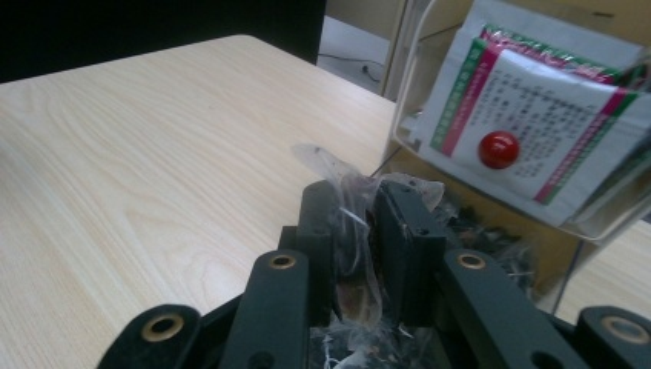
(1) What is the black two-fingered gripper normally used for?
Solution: Grasping and moving objects
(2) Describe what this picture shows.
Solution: A black gripper holds something in clear plastic wrapping over a light wood-grain table, beside a clear container of white packets with pink and green stripes and a round red knob on its front.
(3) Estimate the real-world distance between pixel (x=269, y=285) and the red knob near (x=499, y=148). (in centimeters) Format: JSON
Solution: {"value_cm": 12.6}
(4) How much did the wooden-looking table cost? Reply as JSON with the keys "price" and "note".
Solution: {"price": null, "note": "The photo doesn't show what the table cost."}
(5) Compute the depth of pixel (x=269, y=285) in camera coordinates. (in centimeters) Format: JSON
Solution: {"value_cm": 6.4}
